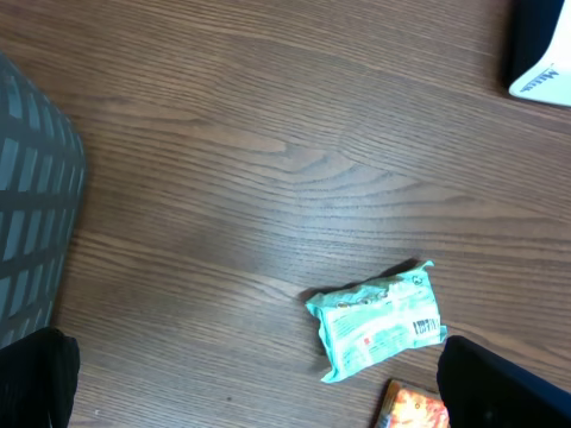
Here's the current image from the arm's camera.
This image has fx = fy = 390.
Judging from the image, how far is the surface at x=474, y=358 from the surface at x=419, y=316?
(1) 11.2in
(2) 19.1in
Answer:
(1)
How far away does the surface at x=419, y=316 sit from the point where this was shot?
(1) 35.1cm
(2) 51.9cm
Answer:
(1)
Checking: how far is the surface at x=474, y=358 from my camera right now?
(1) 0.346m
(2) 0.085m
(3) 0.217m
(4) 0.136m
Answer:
(2)
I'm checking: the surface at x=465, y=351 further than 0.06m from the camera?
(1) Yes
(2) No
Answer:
(1)
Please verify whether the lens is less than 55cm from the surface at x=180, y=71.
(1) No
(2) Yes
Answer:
(2)
